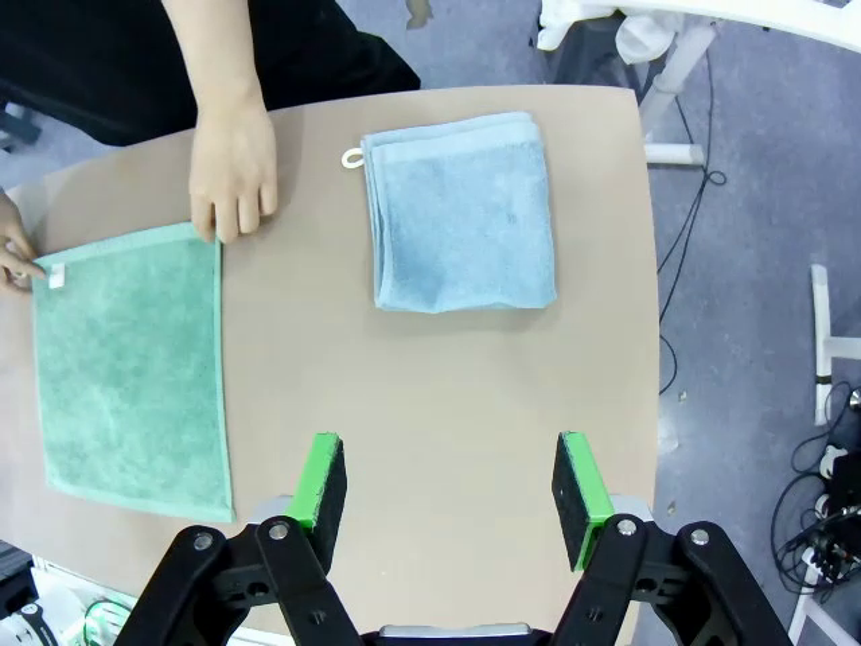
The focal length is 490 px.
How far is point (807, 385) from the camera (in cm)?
121.0
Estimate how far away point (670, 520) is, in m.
1.27
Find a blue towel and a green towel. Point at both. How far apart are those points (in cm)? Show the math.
Blue towel: at (459, 195), depth ≈ 43.5 cm
Green towel: at (129, 329), depth ≈ 50.4 cm
Gap in the image plane ≈ 40.5 cm
Depth gap = 50.4 - 43.5 = 6.9 cm
Total distance = √(gap in the image plane² + depth gap²) = √(40.5² + 6.9²) = 41.1 cm
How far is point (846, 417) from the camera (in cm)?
118.5
